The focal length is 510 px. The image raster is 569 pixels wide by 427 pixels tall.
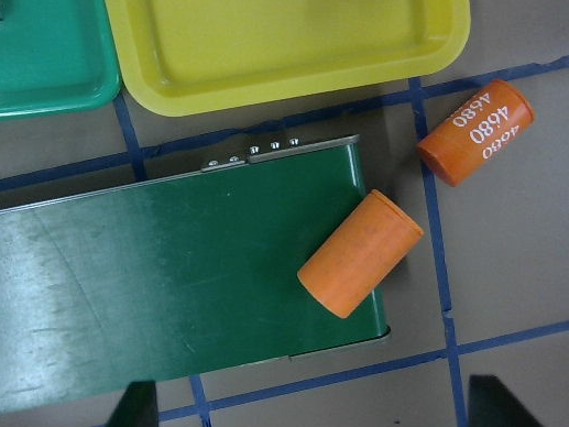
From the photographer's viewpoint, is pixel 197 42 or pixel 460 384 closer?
pixel 197 42

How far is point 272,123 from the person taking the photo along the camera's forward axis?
419 mm

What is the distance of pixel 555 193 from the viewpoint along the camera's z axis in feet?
1.488

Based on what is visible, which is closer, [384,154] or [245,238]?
[245,238]

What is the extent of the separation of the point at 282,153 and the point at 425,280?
0.644ft

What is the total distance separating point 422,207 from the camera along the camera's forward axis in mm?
447

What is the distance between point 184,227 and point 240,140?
0.097 meters

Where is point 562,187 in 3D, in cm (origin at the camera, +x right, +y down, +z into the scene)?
(24.3, -2.3, 45.3)

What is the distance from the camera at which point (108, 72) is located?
0.374m

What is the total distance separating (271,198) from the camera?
36.4 cm

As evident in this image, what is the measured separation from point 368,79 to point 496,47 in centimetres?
12.0

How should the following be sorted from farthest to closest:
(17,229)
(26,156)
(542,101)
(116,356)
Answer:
1. (542,101)
2. (26,156)
3. (116,356)
4. (17,229)

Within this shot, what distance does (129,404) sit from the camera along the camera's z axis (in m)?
0.130

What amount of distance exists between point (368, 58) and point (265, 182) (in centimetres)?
13.2

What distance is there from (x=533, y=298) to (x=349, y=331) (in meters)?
0.198

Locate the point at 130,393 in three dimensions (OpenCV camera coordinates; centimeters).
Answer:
(-4.1, 4.8, 13.6)

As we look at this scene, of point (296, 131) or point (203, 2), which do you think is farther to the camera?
point (296, 131)

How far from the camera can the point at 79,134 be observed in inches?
16.03

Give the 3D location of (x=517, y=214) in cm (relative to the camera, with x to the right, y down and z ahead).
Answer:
(20.5, 0.0, 45.6)

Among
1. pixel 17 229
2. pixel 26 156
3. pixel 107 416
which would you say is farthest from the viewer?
pixel 107 416

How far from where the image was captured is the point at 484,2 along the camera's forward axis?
1.347 ft

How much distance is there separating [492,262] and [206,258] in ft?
0.855

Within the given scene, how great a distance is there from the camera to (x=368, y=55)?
1.340ft
